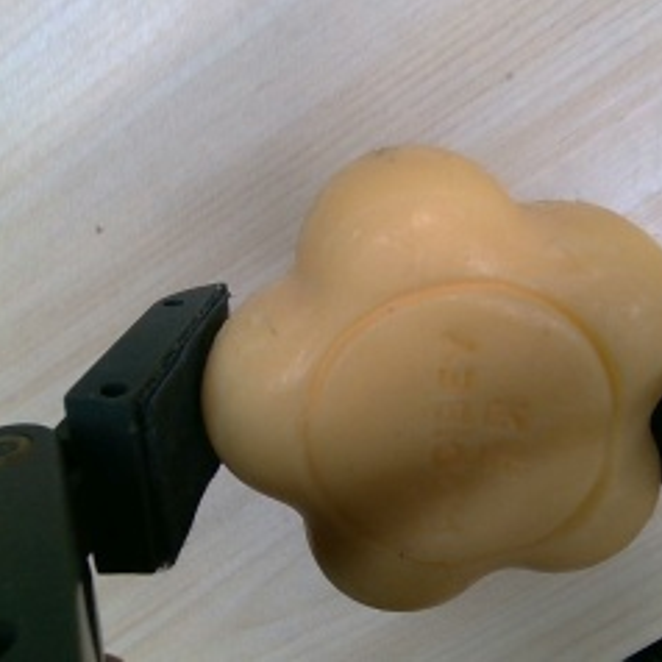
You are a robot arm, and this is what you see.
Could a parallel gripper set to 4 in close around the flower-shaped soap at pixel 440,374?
yep
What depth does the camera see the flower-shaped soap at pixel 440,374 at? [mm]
About 71 mm from the camera.
